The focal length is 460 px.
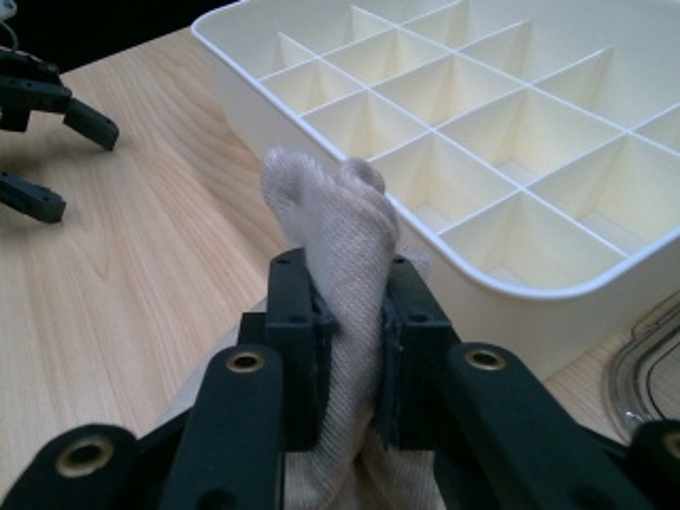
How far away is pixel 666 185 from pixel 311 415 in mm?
205

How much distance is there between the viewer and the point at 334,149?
0.585 feet

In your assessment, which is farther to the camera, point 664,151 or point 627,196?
point 627,196

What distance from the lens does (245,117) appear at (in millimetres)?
276

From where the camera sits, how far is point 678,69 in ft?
0.816

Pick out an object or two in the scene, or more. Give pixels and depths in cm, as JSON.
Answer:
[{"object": "cloth", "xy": [338, 228], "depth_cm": 8.9}, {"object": "tray", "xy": [528, 117], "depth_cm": 25.6}]

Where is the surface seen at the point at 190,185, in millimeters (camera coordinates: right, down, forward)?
(-101, -47, 304)

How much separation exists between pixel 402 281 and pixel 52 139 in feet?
1.272

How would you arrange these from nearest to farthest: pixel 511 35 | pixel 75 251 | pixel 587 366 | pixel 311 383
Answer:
pixel 311 383 → pixel 587 366 → pixel 75 251 → pixel 511 35

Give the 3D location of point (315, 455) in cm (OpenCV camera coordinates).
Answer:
(-0.5, 3.6, 8.2)

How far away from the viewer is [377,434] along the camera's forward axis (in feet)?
0.291

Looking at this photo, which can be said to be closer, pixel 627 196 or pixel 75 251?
pixel 627 196

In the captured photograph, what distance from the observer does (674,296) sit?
21.5 cm

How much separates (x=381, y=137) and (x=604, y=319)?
0.499 feet

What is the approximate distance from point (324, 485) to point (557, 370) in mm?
148

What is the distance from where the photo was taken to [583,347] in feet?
0.630

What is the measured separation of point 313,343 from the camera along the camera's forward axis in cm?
7.7

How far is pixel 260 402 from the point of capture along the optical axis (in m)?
0.060
